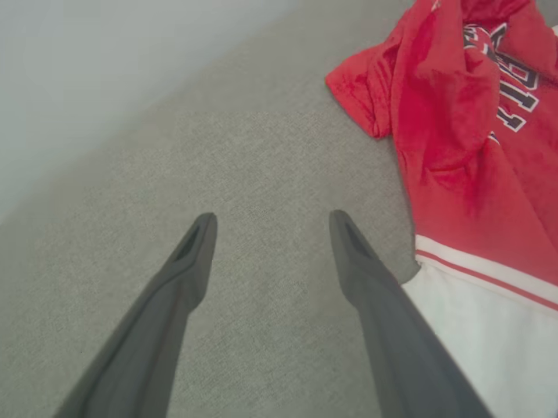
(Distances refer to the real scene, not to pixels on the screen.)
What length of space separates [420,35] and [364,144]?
102mm

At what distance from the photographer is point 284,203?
25.2 centimetres

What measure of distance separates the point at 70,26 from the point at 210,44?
219 millimetres

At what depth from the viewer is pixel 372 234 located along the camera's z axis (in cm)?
22.4

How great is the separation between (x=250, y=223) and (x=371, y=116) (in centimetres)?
14.7

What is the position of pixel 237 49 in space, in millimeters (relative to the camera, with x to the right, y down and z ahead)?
(-56, -213, 370)

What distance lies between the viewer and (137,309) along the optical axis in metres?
0.068

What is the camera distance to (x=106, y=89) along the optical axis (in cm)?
48.0

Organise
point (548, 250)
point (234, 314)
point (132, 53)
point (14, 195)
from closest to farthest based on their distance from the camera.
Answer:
point (548, 250) → point (234, 314) → point (132, 53) → point (14, 195)

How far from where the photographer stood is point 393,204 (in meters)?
0.228

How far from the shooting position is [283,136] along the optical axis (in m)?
0.281

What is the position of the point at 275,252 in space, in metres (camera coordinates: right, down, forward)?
(-0.003, 0.036, 0.238)

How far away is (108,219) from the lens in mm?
301

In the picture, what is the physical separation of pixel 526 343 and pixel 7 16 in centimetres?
62.8

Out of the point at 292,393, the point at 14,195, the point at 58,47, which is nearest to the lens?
the point at 292,393

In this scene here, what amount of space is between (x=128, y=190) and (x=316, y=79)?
0.776ft

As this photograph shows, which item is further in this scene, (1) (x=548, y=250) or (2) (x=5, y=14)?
(2) (x=5, y=14)

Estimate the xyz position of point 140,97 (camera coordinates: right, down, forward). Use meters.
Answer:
(-0.257, -0.207, 0.524)

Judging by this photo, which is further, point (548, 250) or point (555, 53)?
point (555, 53)

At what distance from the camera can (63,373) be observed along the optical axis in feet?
0.812

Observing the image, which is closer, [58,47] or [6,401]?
[6,401]

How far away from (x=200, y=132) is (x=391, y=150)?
20.2 centimetres

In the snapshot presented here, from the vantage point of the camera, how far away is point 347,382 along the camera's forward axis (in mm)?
197
